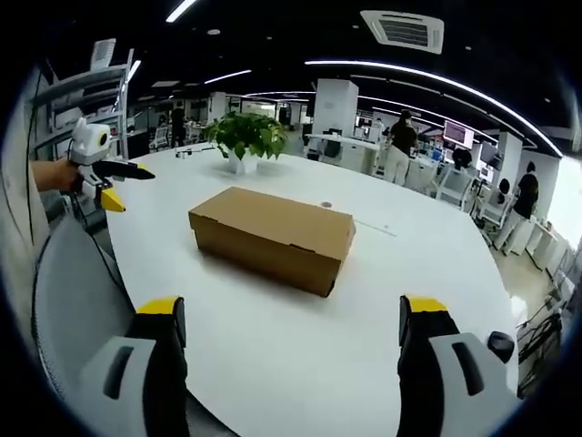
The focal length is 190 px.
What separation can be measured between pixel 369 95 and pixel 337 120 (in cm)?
174.2

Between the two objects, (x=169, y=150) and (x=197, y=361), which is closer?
(x=197, y=361)

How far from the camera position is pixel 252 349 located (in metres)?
0.21

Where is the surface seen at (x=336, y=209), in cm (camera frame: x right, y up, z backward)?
(14.2, 1.7, -60.9)

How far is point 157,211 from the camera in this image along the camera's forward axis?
0.50 metres

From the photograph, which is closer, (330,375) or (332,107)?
(330,375)

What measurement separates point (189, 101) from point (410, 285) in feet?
24.18

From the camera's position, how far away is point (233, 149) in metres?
0.79

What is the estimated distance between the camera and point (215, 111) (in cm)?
565.7

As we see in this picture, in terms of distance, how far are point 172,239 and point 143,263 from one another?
0.10 m

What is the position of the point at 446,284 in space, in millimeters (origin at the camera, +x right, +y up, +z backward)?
(362, -164, -320)

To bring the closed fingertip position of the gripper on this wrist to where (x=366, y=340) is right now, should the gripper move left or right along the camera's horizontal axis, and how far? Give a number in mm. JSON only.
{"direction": "right", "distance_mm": 100}

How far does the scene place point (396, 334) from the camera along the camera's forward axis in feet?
0.76

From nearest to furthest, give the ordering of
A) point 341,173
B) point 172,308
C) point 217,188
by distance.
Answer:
point 172,308 < point 217,188 < point 341,173

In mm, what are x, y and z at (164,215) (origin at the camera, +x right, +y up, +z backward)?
(-385, -1, -486)

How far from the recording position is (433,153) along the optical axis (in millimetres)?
4000

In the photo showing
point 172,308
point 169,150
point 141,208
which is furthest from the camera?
point 169,150

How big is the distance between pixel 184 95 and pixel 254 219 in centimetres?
718.1

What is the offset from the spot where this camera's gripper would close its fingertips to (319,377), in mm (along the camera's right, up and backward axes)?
(24, -154, -52)

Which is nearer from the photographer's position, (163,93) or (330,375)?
(330,375)

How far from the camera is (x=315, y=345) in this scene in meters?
0.22

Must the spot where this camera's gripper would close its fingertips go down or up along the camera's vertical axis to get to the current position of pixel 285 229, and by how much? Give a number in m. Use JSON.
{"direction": "up", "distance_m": 0.031}

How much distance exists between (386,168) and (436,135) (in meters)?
4.53

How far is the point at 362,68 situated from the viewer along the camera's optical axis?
3.60 metres

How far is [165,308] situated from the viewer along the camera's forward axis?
2.94 inches

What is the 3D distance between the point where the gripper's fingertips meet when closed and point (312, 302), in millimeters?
191

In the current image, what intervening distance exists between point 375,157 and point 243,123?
3.08 m
